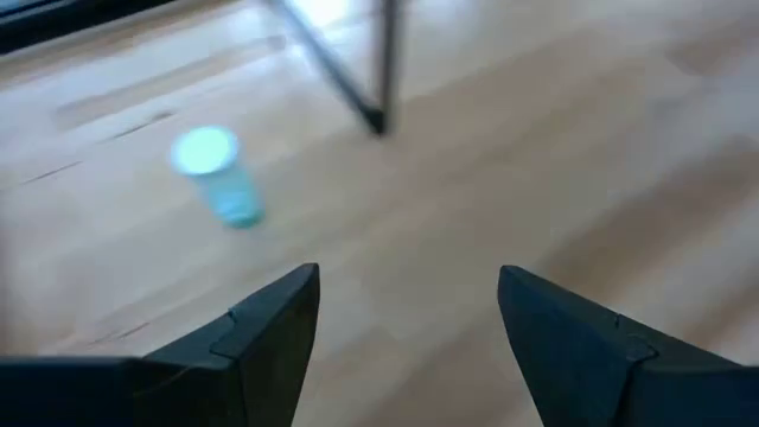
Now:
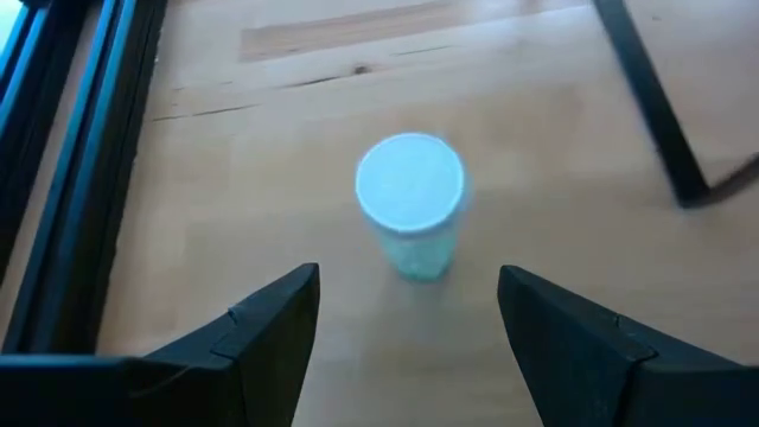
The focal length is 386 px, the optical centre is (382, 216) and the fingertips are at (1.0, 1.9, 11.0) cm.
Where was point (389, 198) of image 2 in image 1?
[195, 160]
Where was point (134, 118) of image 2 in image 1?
out of view
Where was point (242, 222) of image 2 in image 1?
[100, 241]
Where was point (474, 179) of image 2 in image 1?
[262, 157]
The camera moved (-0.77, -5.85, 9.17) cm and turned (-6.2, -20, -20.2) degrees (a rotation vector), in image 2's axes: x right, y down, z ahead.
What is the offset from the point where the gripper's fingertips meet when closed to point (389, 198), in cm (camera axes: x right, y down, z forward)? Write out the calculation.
Match in image 1: (195, 160)
Lens distortion: small
Corrected for the turn = (195, 160) rotated by (6.2, 20, 20.2) degrees = (372, 89)
Parallax in y = 89 - 198 = -109 px
Pixels from centre = 89 - 216 = -127 px
Depth = (focal length * move down - pixels from centre * move ahead) / parallax = (386 * (-5.85) - (-127) * 9.17) / (-109) = (-2258.1 - (-1164.59)) / (-109) = -1093.51 / (-109) = 10.0 cm
Right of the camera = (x - centre x) * depth / focal length = (389 - 382) * 10.0 / 386 = 0.2 cm
Down from the camera = (y - centre y) * depth / focal length = (198 - 216) * 10.0 / 386 = -0.5 cm
Offset = (right, down, depth) - fingertips = (0.2, -0.5, 10.0) - (1.0, 1.9, 11.0) = (-0.8, -2.4, -1.0) cm
Would the fingertips close on that exact spot? no
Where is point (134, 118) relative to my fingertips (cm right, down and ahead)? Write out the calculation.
Match in image 1: out of view, so can't triangulate
Depth ~ 19.8 cm
Right of the camera ~ -12.9 cm
Down from the camera ~ -5.1 cm
Offset = (right, down, depth) - fingertips = (-12.9, -5.1, 19.8) - (1.0, 1.9, 11.0) = (-13.9, -7.0, 8.8) cm
Would the fingertips close on that exact spot? no
